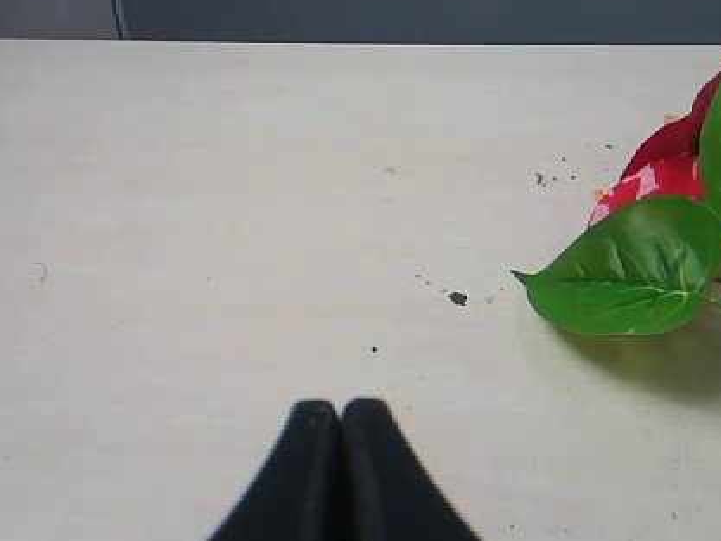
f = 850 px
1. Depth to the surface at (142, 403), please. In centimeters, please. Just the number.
35.4
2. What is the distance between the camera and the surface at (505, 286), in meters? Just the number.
0.417
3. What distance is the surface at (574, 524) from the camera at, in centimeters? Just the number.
30.9
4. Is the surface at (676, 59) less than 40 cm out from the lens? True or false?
False.
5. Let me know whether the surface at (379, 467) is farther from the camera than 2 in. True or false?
True.
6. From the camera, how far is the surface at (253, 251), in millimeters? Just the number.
441
